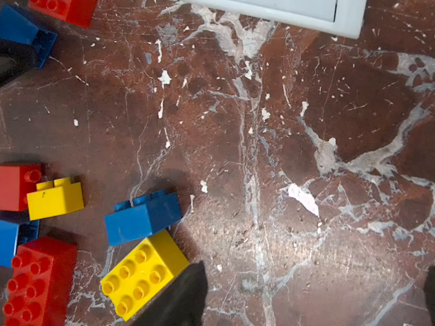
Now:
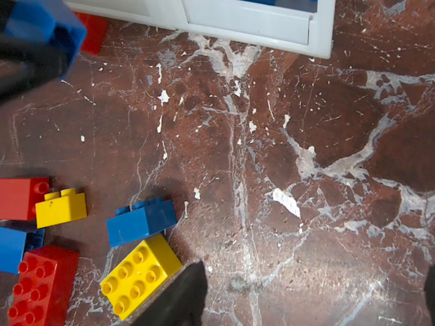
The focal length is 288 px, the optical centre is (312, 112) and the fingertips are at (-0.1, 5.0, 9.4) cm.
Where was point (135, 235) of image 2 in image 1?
[136, 233]
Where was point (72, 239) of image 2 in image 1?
[69, 231]
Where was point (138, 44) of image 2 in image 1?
[134, 17]
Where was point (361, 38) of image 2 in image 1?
[392, 14]
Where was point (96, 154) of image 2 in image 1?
[92, 141]
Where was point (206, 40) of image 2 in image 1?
[212, 13]
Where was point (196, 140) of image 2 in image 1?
[202, 128]
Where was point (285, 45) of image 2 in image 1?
[306, 21]
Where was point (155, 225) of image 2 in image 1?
[159, 222]
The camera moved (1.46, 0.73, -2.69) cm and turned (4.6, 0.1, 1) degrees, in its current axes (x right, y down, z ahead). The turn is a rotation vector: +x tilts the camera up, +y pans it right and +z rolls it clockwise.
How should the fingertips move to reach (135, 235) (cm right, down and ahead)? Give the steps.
In image 1: (136, 233)
Lens distortion: small
Without the rotation = (136, 233) rotated by (-4.6, -0.1, -1) degrees = (131, 265)
Shift in y = 265 - 235 = 30 px
Pixels from centre = 265 - 112 = 153 px
Depth = (focal length × move down - pixels from centre × move ahead) / shift = (288 × 0.73 - 153 × (-2.69)) / 30 = (210.24 - (-411.57)) / 30 = 621.81 / 30 = 20.7 cm
Right of the camera ≈ -12.7 cm
Down from the camera ≈ 8.3 cm
From the fingertips = (right, down, depth) - fingertips = (-12.7, 8.3, 20.7) - (-0.1, 5.0, 9.4) = (-12.6, 3.3, 11.3) cm
Between the fingers? no
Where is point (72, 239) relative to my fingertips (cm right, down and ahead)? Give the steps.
In image 1: (69, 231)
Lens distortion: small
Without the rotation = (69, 231) rotated by (-4.6, -0.1, -1) degrees = (61, 264)
Shift in y = 264 - 239 = 25 px
Pixels from centre = 264 - 112 = 152 px
Depth = (focal length × move down - pixels from centre × move ahead) / shift = (288 × 0.73 - 152 × (-2.69)) / 25 = (210.24 - (-408.88)) / 25 = 619.12 / 25 = 24.8 cm
Right of the camera ≈ -20.7 cm
Down from the camera ≈ 10.3 cm
From the fingertips = (right, down, depth) - fingertips = (-20.7, 10.3, 24.8) - (-0.1, 5.0, 9.4) = (-20.6, 5.3, 15.4) cm
Between the fingers? no
